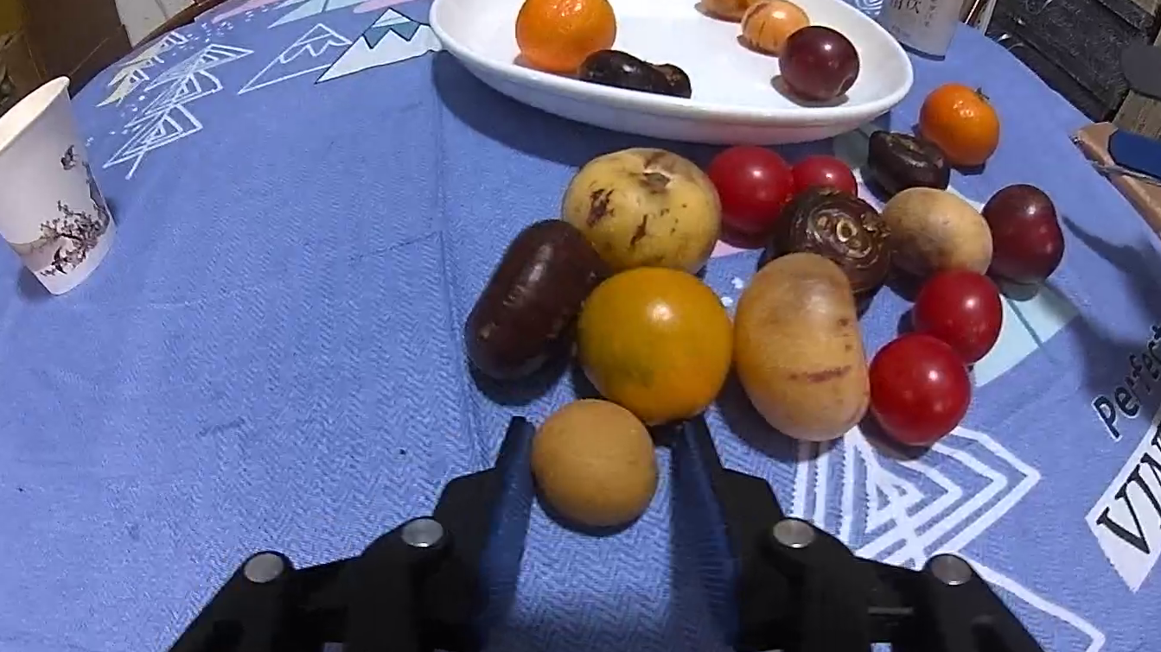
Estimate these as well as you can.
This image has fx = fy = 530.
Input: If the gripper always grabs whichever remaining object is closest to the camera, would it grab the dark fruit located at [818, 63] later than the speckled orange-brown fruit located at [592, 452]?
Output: yes
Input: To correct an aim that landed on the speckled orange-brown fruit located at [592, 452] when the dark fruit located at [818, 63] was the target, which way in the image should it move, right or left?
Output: right
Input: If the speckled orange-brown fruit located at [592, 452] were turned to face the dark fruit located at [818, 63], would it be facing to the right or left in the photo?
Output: right
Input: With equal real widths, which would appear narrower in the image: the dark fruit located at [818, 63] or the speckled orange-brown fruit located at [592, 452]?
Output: the dark fruit
